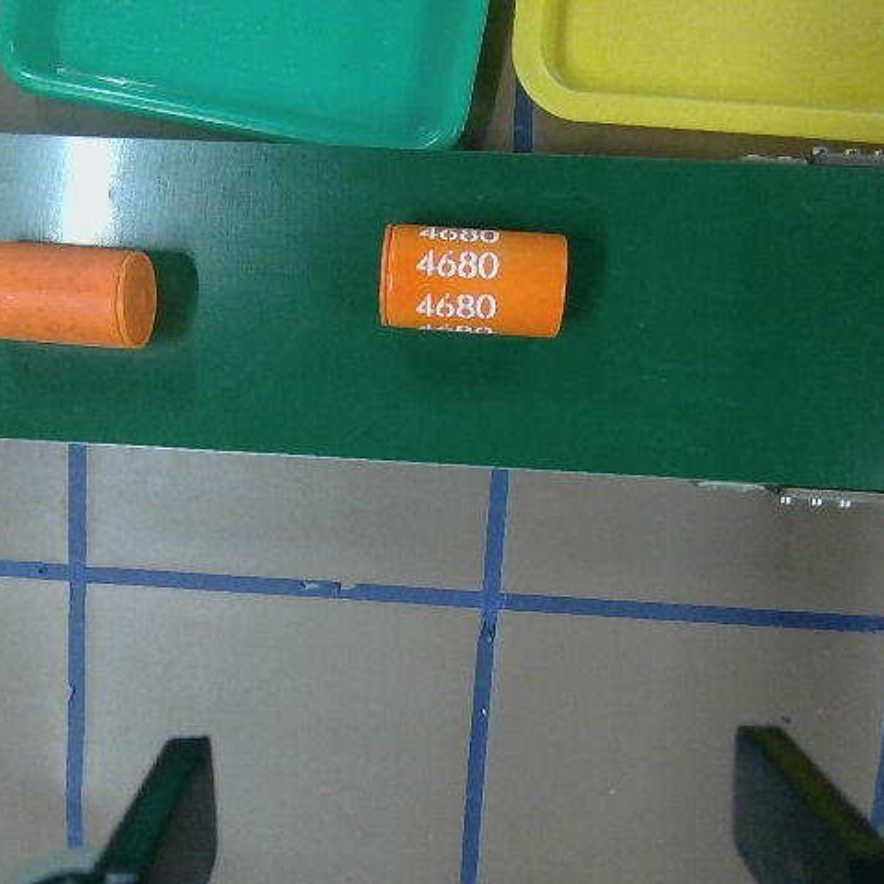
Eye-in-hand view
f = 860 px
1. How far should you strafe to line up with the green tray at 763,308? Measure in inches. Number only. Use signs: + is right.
6.1
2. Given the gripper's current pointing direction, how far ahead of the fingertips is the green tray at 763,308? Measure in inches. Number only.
10.0
